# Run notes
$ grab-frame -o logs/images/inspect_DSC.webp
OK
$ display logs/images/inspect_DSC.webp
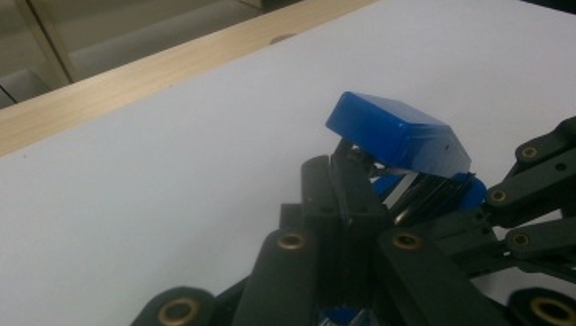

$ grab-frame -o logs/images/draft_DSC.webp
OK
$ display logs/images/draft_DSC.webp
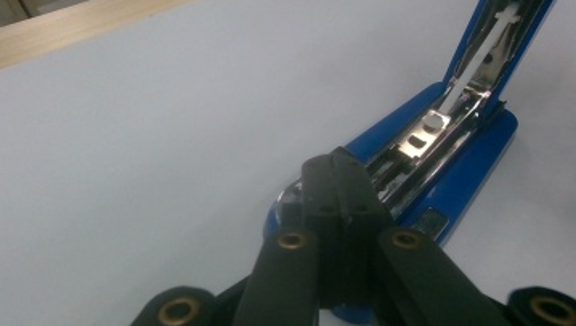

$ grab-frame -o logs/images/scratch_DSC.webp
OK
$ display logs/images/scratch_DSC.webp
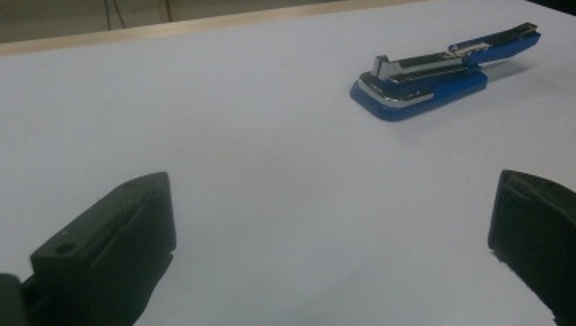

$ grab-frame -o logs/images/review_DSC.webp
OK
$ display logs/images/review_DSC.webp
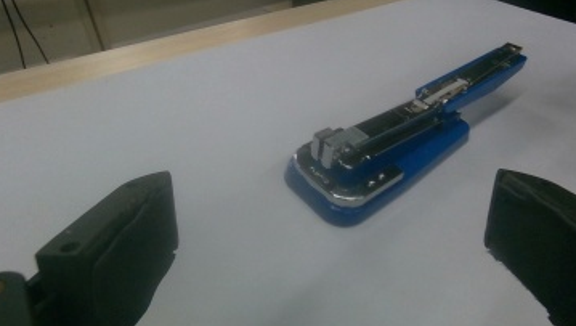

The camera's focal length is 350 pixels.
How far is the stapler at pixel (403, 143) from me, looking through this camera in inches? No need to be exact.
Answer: about 8 inches
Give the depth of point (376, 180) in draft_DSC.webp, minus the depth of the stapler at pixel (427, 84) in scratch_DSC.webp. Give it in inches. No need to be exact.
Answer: -7 inches
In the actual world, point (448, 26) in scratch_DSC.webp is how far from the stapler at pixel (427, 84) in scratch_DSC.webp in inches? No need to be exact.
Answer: about 8 inches
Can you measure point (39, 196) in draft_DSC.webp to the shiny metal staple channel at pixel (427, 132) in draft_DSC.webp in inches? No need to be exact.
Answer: about 6 inches
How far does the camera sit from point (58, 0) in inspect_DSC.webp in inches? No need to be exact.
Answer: about 44 inches
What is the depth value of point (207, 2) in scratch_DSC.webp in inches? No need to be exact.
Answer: about 58 inches
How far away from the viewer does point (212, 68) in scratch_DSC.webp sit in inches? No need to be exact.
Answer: about 13 inches
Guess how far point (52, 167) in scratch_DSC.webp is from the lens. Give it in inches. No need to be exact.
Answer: about 9 inches
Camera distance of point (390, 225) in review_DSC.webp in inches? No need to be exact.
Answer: about 7 inches
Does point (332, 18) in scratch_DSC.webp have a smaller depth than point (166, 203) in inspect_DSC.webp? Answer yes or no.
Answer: no
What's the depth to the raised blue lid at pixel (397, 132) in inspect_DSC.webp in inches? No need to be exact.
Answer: about 4 inches
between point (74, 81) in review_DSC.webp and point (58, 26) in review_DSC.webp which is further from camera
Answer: point (58, 26) in review_DSC.webp
